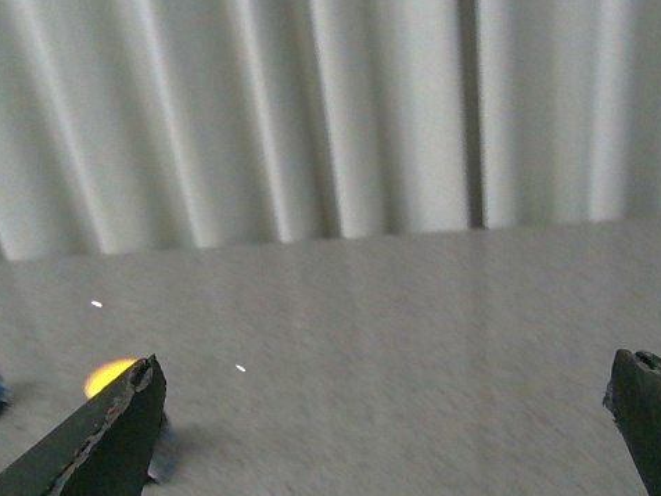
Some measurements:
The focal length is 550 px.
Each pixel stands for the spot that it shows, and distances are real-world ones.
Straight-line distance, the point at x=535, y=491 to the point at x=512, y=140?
about 40.9 cm
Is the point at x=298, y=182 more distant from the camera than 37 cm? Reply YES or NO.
YES
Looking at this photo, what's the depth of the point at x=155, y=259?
about 68.8 cm
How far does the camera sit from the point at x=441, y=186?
about 65.6 cm
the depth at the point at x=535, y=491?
about 31.6 cm
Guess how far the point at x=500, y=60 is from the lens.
about 58.3 cm
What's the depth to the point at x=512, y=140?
about 61.9 cm
